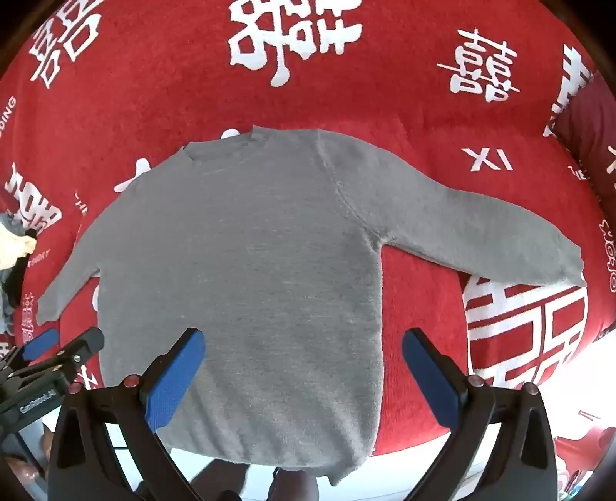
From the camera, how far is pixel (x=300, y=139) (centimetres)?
32.6 centimeters.
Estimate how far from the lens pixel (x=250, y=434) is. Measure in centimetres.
21.8 centimeters.
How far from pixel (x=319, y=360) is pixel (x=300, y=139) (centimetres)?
30.3 centimeters.
